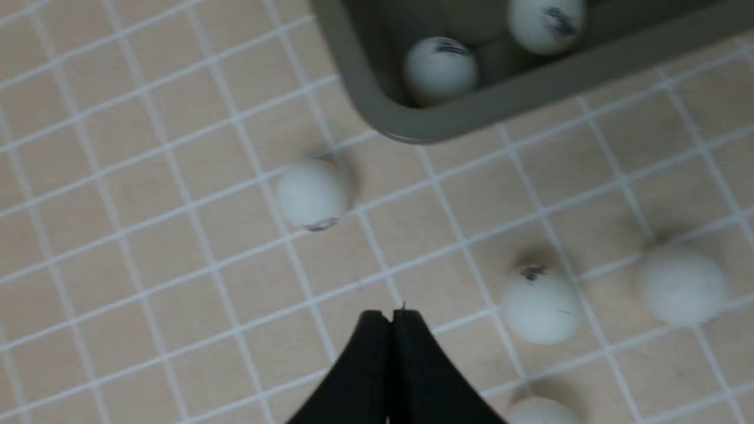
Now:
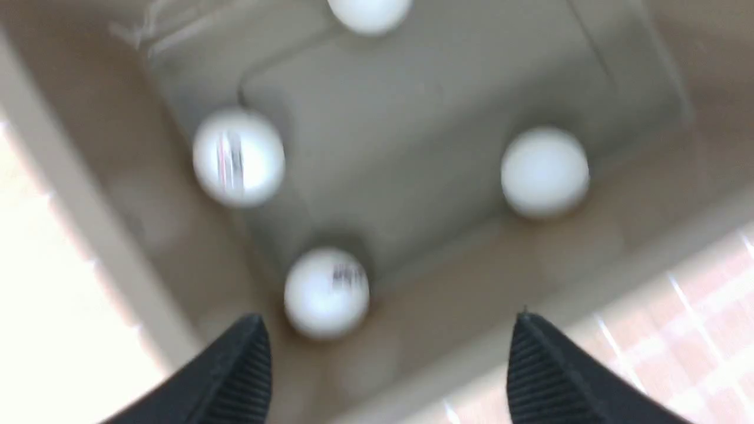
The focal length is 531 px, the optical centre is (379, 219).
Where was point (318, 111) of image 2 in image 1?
out of view
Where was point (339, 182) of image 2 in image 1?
out of view
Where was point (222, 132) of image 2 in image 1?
out of view
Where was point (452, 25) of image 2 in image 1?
out of view
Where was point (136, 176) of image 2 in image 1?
out of view
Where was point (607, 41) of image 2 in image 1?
out of view
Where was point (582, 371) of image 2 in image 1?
on the gripper
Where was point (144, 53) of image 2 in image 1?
out of view
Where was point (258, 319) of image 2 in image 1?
on the gripper
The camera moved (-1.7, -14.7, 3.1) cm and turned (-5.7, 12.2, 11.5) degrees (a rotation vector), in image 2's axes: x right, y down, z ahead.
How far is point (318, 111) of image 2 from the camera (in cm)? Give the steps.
In image 1: out of view, so can't triangulate
Depth ≈ 26.7 cm
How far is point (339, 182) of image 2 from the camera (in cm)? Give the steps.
In image 1: out of view, so can't triangulate
Depth ≈ 26.9 cm
